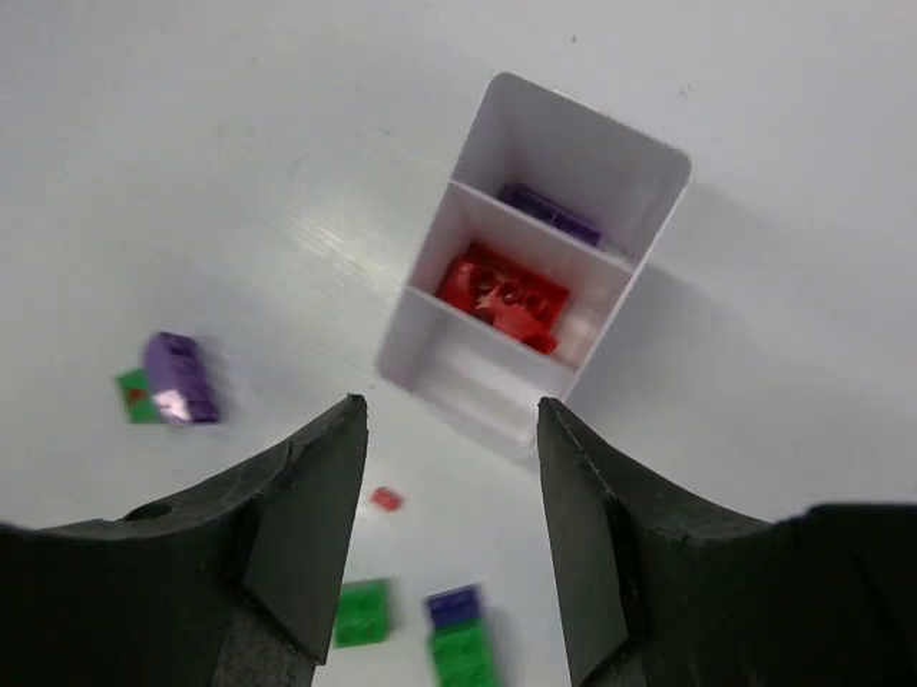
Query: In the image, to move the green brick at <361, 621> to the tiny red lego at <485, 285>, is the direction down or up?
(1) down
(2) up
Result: 2
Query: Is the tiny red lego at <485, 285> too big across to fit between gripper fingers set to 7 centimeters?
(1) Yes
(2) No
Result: 2
